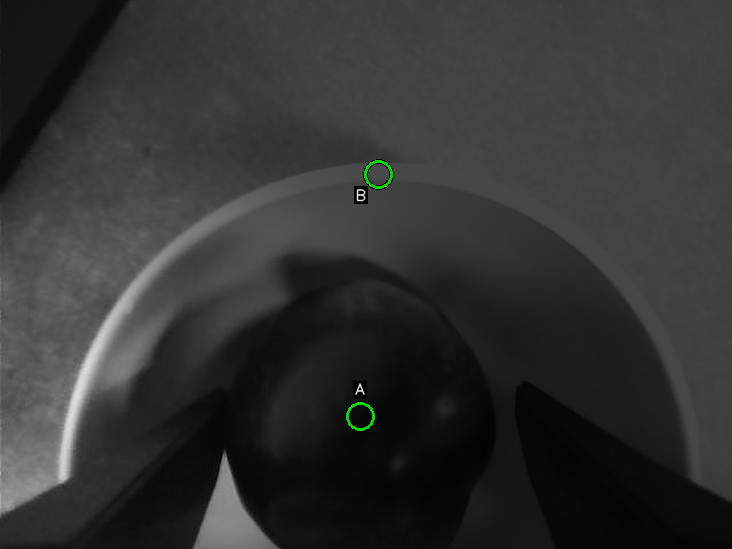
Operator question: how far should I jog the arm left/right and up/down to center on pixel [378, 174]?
left 0.0 cm, up 5.4 cm
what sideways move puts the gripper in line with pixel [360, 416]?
left 0.4 cm
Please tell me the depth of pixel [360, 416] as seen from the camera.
roughly 9.8 cm
